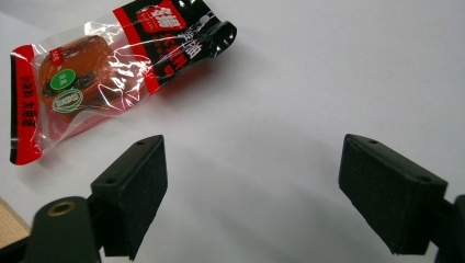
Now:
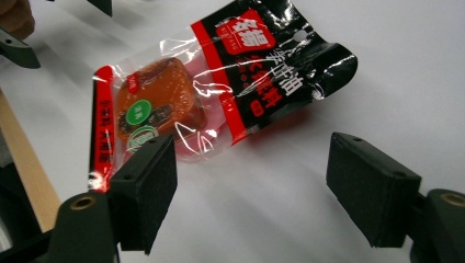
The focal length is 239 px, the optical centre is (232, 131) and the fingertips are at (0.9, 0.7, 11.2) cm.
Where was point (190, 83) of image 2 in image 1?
[111, 55]
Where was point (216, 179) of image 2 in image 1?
[136, 129]
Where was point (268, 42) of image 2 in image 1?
[180, 24]
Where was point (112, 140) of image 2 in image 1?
[36, 108]
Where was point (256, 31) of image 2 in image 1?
[170, 16]
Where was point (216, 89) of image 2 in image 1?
[134, 58]
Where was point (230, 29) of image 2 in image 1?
[149, 14]
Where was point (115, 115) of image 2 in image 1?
[38, 86]
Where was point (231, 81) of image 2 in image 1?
[149, 53]
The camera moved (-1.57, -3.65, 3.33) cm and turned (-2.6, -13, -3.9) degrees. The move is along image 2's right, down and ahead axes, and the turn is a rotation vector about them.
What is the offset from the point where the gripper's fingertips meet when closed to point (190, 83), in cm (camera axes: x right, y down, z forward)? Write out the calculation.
In image 1: (111, 55)
Lens distortion: small
Corrected for the turn = (111, 55) rotated by (2.6, 13, 3.9) degrees = (177, 44)
Shift in y = 44 - 83 = -39 px
Pixels from centre = 44 - 131 = -87 px
Depth = (focal length * move down - pixels from centre * move ahead) / shift = (239 * (-3.65) - (-87) * 3.33) / (-39) = (-872.35 - (-289.71)) / (-39) = -582.64 / (-39) = 14.9 cm
Right of the camera = (x - centre x) * depth / focal length = (190 - 232) * 14.9 / 239 = -2.6 cm
Down from the camera = (y - centre y) * depth / focal length = (83 - 131) * 14.9 / 239 = -3.0 cm
From the fingertips = (right, down, depth) - fingertips = (-2.6, -3.0, 14.9) - (0.9, 0.7, 11.2) = (-3.5, -3.7, 3.7) cm
Between the fingers? no
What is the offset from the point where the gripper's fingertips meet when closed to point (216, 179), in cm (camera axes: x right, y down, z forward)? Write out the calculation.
In image 1: (136, 129)
Lens distortion: small
Corrected for the turn = (136, 129) rotated by (2.6, 13, 3.9) degrees = (195, 114)
Shift in y = 114 - 179 = -65 px
Pixels from centre = 114 - 131 = -17 px
Depth = (focal length * move down - pixels from centre * move ahead) / shift = (239 * (-3.65) - (-17) * 3.33) / (-65) = (-872.35 - (-56.61)) / (-65) = -815.74 / (-65) = 12.5 cm
Right of the camera = (x - centre x) * depth / focal length = (216 - 232) * 12.5 / 239 = -0.8 cm
Down from the camera = (y - centre y) * depth / focal length = (179 - 131) * 12.5 / 239 = 2.5 cm
From the fingertips = (right, down, depth) - fingertips = (-0.8, 2.5, 12.5) - (0.9, 0.7, 11.2) = (-1.7, 1.8, 1.3) cm
Between the fingers? no
